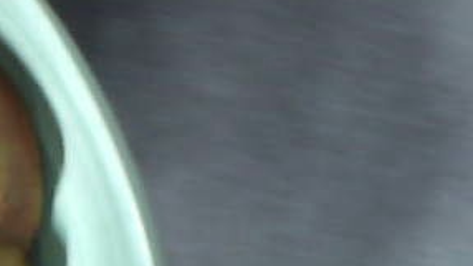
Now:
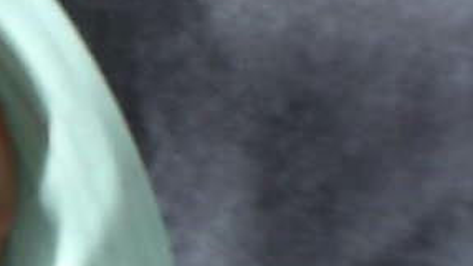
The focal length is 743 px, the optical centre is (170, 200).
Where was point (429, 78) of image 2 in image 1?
[432, 110]
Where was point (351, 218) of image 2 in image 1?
[394, 187]
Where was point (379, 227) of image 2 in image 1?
[410, 191]
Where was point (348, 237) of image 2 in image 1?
[393, 197]
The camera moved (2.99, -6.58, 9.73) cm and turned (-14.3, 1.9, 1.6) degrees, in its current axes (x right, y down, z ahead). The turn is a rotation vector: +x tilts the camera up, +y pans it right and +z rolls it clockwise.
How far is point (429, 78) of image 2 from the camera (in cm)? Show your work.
Same point in image 1: (432, 110)
Lens distortion: small
Without the rotation = (432, 110) rotated by (14.3, -1.9, -1.6) degrees = (415, -94)
Shift in y = -94 − 78 = -172 px
Pixels from centre = -94 − 200 = -294 px
Depth = (focal length × move down − pixels from centre × move ahead) / shift = (743 × (-6.58) − (-294) × 9.73) / (-172) = (-4888.94 − (-2860.62)) / (-172) = -2028.32 / (-172) = 11.8 cm
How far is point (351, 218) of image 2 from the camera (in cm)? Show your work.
Same point in image 1: (394, 187)
Lens distortion: small
Without the rotation = (394, 187) rotated by (14.3, -1.9, -1.6) degrees = (372, -8)
Shift in y = -8 − 218 = -226 px
Pixels from centre = -8 − 200 = -208 px
Depth = (focal length × move down − pixels from centre × move ahead) / shift = (743 × (-6.58) − (-208) × 9.73) / (-226) = (-4888.94 − (-2023.84)) / (-226) = -2865.1 / (-226) = 12.7 cm
